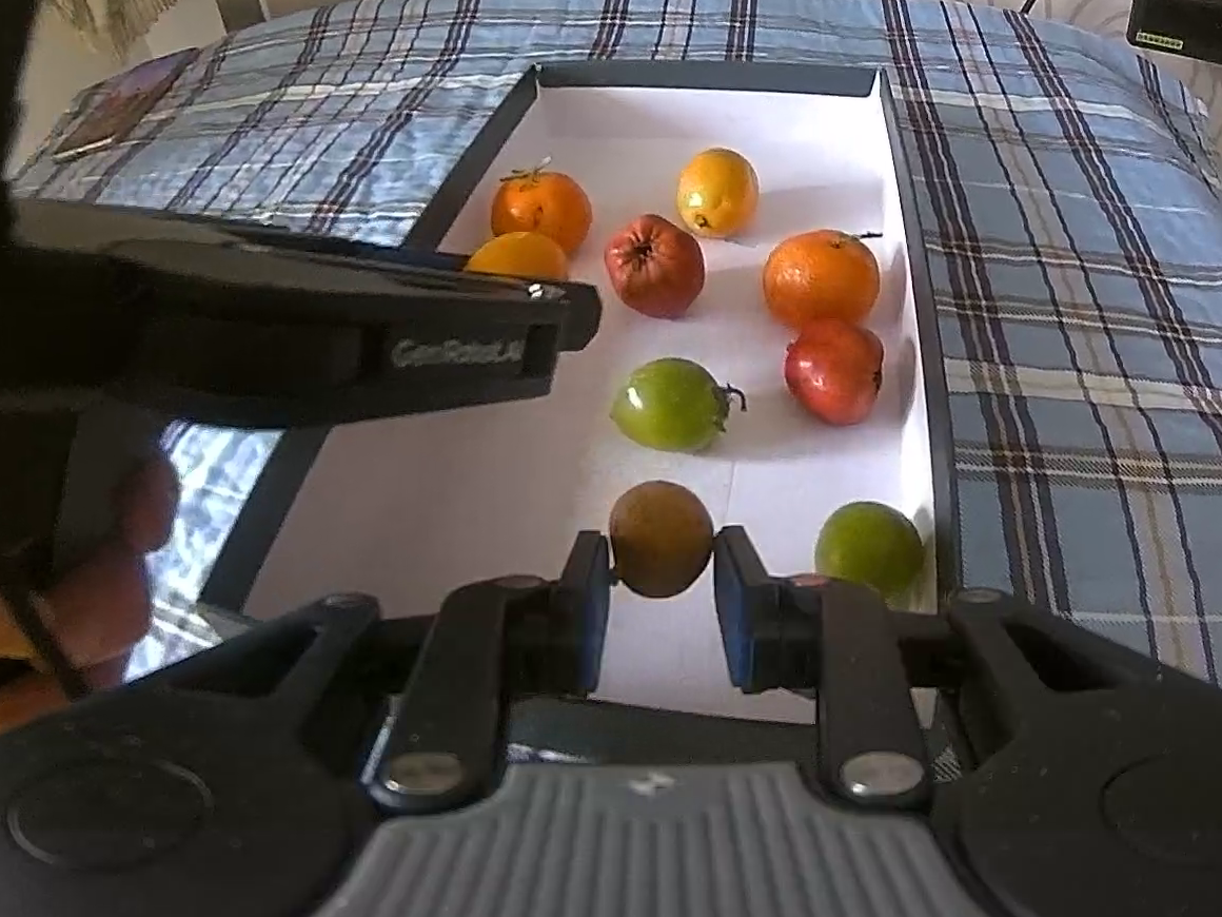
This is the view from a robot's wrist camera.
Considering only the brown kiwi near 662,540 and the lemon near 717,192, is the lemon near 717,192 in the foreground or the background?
the background
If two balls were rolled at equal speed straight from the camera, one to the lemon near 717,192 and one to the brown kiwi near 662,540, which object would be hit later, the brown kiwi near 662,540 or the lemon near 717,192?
the lemon
